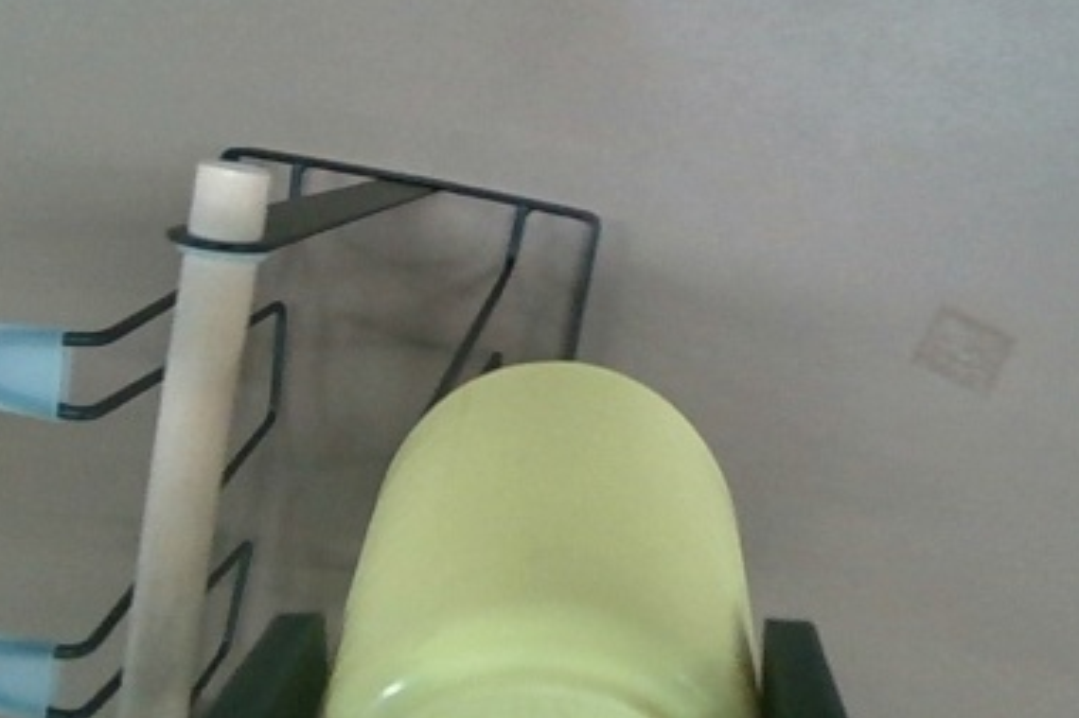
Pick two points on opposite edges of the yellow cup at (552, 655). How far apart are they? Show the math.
Physical span ≈ 5.1 cm
Endpoints: (339, 655), (751, 655)
Span in the image = 751 − 339 = 412 px
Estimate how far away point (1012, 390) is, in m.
0.382
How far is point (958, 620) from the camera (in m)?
0.393
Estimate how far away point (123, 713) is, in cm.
23.7
